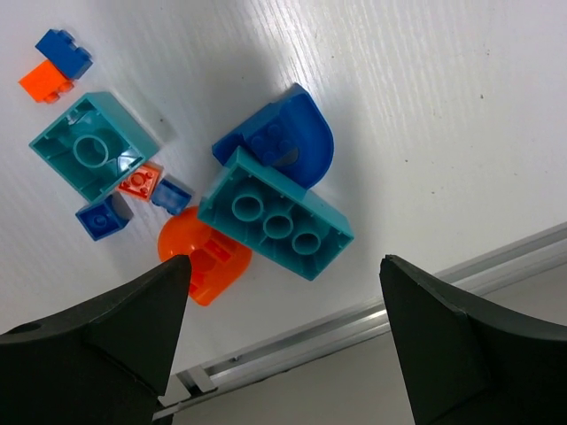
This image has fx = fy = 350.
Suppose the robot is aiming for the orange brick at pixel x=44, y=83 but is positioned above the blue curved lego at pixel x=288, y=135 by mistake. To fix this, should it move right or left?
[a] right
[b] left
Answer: [b]
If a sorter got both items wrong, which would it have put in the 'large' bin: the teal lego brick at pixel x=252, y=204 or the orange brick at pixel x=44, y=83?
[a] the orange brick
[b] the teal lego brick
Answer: [a]
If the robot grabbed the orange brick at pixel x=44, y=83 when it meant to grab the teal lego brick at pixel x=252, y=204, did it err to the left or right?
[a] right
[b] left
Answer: [b]
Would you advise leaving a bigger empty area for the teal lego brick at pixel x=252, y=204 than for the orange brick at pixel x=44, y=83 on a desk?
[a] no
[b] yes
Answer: [b]
